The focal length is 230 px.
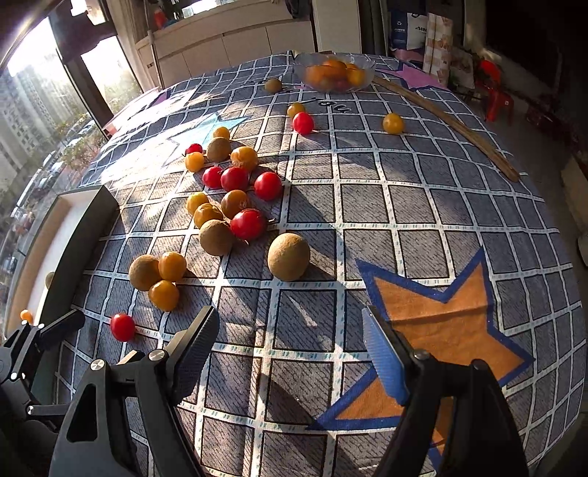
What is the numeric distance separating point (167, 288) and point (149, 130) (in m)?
0.345

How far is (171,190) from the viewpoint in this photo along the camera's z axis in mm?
206

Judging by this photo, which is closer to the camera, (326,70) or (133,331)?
(133,331)

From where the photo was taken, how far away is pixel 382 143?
0.631ft

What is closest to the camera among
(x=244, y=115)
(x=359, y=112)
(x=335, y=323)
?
(x=335, y=323)

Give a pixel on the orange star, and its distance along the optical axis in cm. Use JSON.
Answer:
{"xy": [452, 330], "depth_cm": 10.4}

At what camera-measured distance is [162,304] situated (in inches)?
5.12

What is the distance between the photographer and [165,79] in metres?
1.076

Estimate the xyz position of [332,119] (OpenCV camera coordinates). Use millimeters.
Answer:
(51, -151, 227)

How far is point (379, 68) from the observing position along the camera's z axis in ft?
1.099

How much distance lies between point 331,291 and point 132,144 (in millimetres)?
416

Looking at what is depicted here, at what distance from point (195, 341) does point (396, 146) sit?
9.08 inches

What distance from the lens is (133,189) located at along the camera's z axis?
0.736 feet

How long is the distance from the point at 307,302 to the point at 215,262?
0.070m

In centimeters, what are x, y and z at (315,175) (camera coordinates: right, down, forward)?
(2.3, -6.3, 18.0)

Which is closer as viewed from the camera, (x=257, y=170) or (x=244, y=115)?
(x=257, y=170)

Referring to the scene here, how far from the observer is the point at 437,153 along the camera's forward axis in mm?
179

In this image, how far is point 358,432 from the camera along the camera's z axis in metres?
0.087
